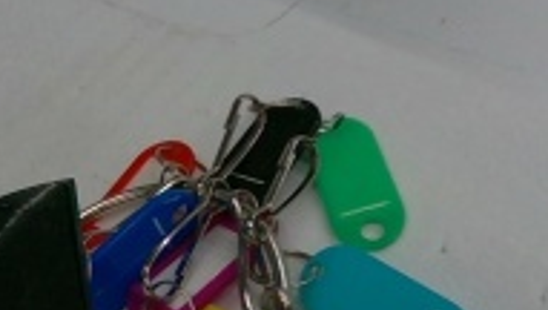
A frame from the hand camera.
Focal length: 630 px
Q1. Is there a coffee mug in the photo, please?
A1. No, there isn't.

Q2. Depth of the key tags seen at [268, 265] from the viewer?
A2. 15.6 cm

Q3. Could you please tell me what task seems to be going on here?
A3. The gripper seems to be handling or reaching for a bunch of colourful key tags.

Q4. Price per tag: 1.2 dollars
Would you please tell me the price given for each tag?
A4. 1.2 dollars

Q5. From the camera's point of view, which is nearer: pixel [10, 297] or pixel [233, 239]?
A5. Pixel [10, 297]

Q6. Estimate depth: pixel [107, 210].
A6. 18.7 cm

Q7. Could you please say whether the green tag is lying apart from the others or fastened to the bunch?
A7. The green tag appears to be fastened to the bunch by a small metal link.

